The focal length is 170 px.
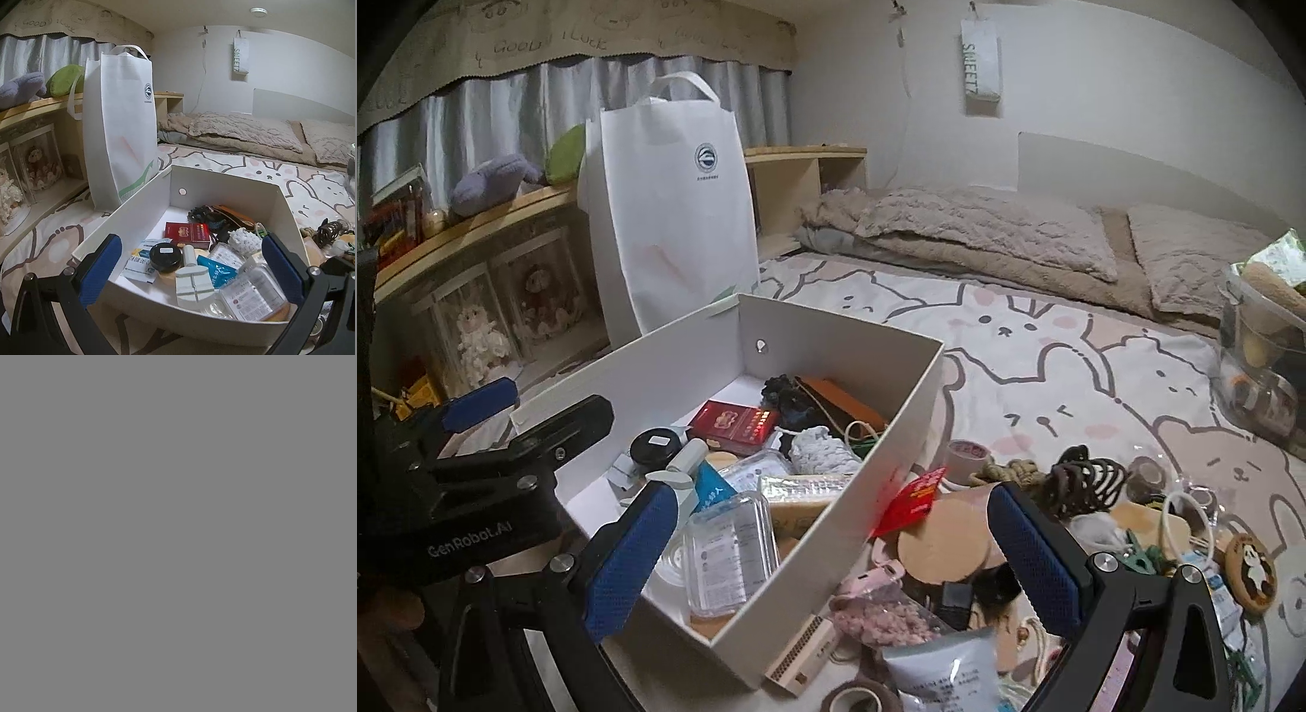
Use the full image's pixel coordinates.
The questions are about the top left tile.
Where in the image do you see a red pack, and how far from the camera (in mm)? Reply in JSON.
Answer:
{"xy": [188, 232], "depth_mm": 318}

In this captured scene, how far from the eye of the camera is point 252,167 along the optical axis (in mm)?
673

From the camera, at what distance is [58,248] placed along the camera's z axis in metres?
0.262

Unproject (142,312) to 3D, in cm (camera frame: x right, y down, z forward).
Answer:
(-4.1, 14.2, 13.4)

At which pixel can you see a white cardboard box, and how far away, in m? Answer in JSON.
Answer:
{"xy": [143, 197], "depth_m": 0.290}

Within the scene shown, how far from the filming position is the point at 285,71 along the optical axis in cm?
89.2

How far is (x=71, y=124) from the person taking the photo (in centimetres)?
41.4

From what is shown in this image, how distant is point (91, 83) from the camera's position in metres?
0.279

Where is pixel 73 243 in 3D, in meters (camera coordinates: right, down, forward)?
(-0.222, 0.133, 0.284)

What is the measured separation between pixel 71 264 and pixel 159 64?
1492 mm

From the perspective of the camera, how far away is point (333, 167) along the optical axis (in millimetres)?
661

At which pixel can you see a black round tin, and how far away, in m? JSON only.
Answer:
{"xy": [164, 255], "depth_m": 0.230}

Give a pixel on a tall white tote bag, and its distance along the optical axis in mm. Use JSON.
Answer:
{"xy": [118, 131], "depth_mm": 344}

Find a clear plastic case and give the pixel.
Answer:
[255, 292]

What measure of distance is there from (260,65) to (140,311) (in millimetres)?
1452

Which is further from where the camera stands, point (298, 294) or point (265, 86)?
point (265, 86)

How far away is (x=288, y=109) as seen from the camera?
1.010m

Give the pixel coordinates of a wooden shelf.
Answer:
[28, 106]

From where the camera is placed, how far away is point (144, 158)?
1.461 ft

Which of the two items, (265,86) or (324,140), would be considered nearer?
(324,140)

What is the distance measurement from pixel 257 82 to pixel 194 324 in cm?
138.6

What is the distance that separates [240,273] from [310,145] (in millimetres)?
1026

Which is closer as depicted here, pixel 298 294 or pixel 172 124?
pixel 298 294
